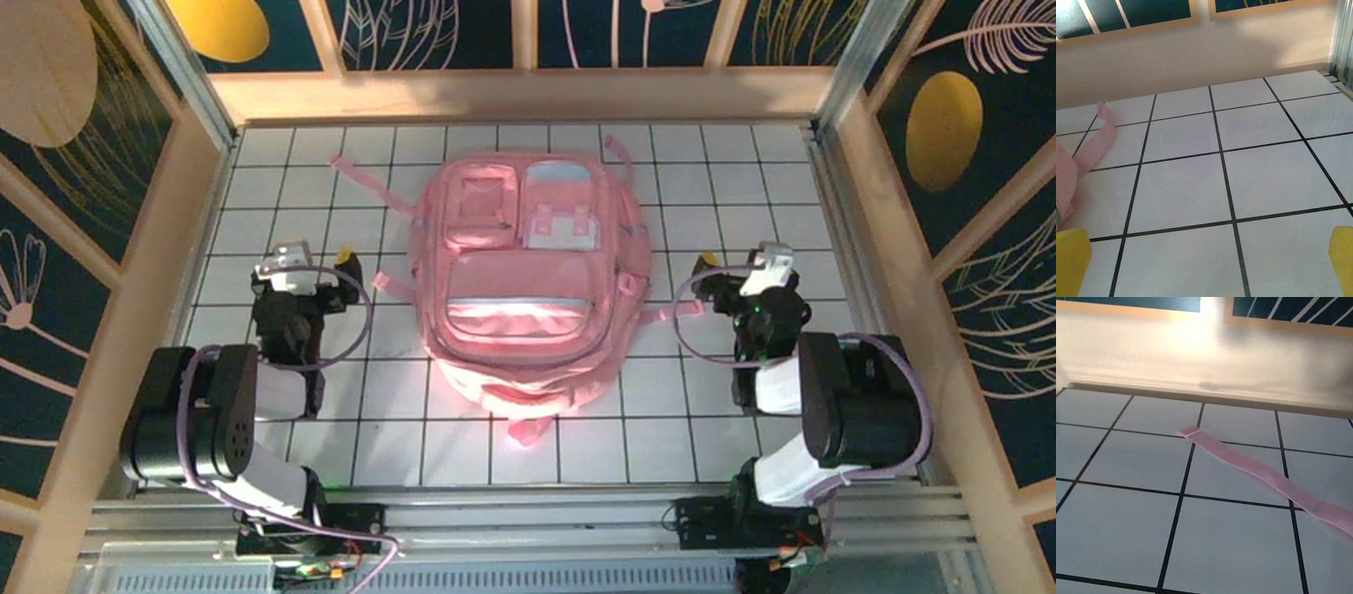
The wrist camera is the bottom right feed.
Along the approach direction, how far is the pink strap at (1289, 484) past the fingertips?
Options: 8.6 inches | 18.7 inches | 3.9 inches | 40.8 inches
8.6 inches
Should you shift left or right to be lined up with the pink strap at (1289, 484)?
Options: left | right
right
